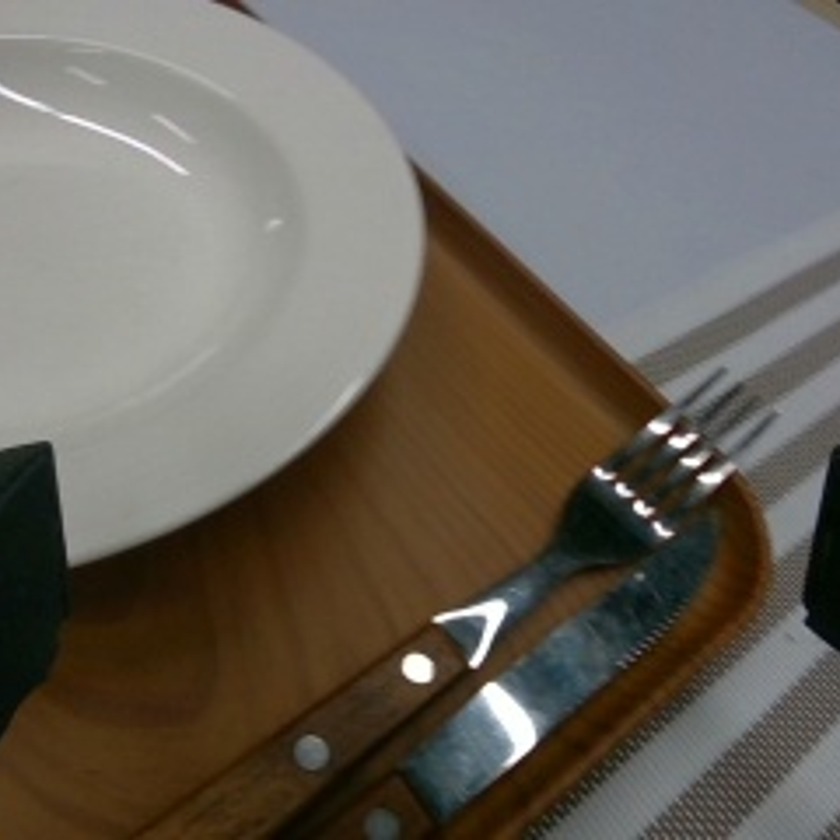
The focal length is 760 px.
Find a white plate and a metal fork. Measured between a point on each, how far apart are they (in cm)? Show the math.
White plate: at (15, 222), depth ≈ 22.0 cm
Metal fork: at (642, 491), depth ≈ 19.2 cm
Difference across the image ≈ 18.7 cm
Depth difference = 22.0 − 19.2 = 2.8 cm
Total distance = √(difference across the image² + depth difference²) = √(18.7² + 2.8²) = 18.9 cm
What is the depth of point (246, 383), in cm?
16.3
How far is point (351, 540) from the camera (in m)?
0.18
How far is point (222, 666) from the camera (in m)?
0.15
